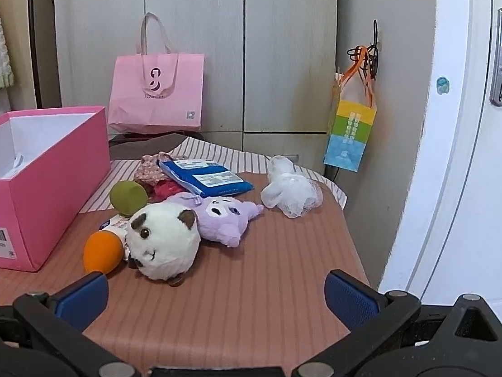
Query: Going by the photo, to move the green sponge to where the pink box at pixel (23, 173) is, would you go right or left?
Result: left
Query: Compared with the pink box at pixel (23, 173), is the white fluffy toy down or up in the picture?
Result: down
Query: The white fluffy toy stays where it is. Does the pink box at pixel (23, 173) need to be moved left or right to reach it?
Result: right
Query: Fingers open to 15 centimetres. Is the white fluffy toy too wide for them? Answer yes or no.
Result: no
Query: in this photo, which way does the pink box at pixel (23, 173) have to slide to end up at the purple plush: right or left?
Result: right
